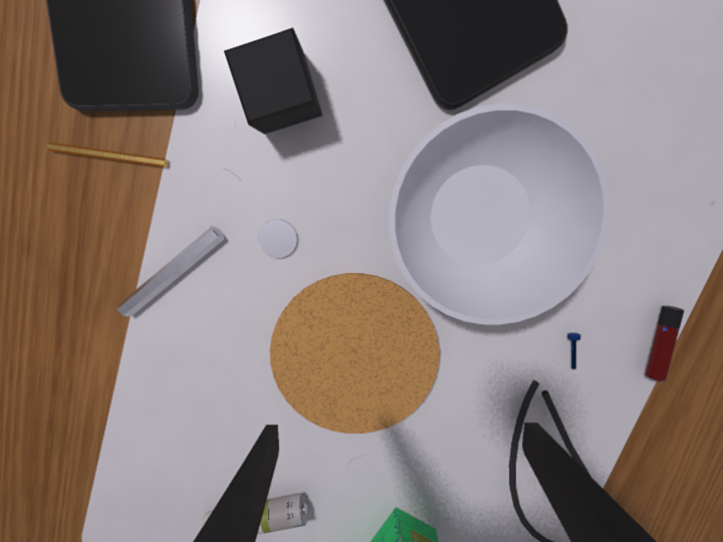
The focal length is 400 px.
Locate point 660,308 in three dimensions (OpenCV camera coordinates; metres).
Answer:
(0.178, 0.022, 0.239)

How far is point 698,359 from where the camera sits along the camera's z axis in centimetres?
24.5

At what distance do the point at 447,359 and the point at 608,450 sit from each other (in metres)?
0.12

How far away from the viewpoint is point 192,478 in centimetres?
26.4

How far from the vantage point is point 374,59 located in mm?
215

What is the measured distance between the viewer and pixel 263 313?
242 mm

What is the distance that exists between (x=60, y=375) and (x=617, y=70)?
0.37 meters

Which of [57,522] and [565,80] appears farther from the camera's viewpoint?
[57,522]

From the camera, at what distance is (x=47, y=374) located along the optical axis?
0.824 feet

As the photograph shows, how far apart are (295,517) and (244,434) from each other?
0.196 ft

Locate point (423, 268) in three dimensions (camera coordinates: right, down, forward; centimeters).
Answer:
(3.3, -0.1, 21.6)

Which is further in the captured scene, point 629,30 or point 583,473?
point 629,30

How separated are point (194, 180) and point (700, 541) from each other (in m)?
0.40

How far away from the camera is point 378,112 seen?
0.22 m

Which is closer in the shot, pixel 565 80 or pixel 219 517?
pixel 219 517

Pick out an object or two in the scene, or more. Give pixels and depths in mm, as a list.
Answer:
- coaster (354, 353): 242 mm
- battery (280, 514): 249 mm
- block (273, 81): 185 mm
- coin (277, 238): 231 mm
- bolt (573, 347): 239 mm

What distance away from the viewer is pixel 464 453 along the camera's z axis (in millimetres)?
258

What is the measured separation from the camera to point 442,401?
25.2 cm
